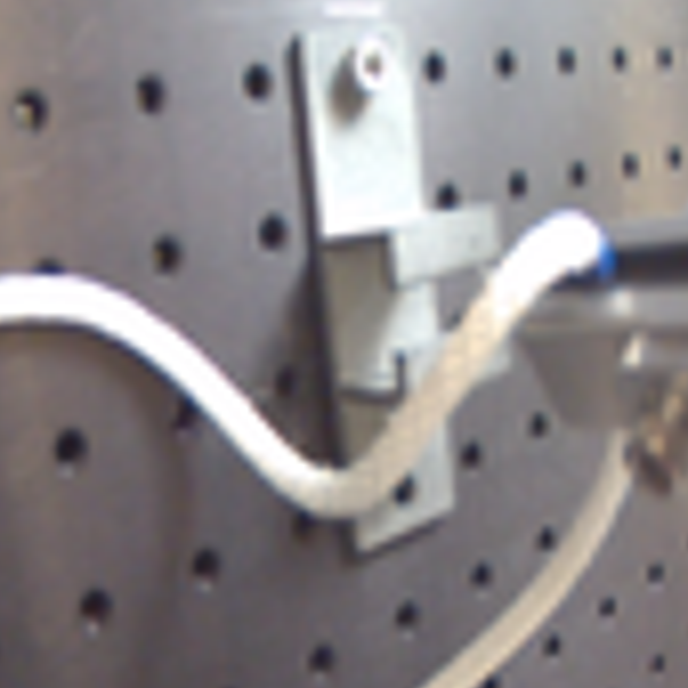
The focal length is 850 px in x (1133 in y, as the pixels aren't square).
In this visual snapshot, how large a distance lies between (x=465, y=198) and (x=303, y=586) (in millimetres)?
82

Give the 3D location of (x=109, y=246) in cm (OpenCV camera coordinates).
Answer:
(-4.5, -1.4, 16.0)

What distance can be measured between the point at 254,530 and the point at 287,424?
0.02 meters

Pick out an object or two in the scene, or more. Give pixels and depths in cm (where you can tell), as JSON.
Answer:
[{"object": "cable", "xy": [238, 408]}, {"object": "fixture", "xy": [384, 230], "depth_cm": 16.4}]

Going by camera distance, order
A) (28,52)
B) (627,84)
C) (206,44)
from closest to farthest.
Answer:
(28,52), (206,44), (627,84)

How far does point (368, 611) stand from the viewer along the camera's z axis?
0.20 m

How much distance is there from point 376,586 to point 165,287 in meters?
0.07

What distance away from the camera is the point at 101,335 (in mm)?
159

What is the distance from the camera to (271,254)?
0.18 m

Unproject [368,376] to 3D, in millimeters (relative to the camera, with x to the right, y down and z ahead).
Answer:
(5, 5, 188)

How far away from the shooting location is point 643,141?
0.25m

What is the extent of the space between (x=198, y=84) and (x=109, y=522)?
6.8cm

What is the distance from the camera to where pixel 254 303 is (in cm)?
17.8

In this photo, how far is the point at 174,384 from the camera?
16.8cm

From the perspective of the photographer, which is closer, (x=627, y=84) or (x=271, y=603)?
(x=271, y=603)

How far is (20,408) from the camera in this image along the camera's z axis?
151mm

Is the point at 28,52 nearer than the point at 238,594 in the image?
Yes

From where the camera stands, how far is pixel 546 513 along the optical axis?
22.8 centimetres
